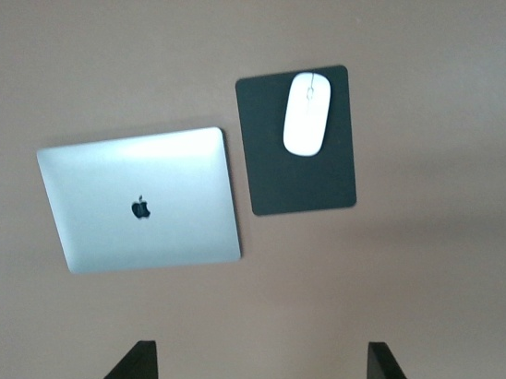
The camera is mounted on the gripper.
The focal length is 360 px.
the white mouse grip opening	2.3 inches.
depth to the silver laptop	22.6 inches.
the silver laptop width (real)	8.3 inches.
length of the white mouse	4.5 inches.
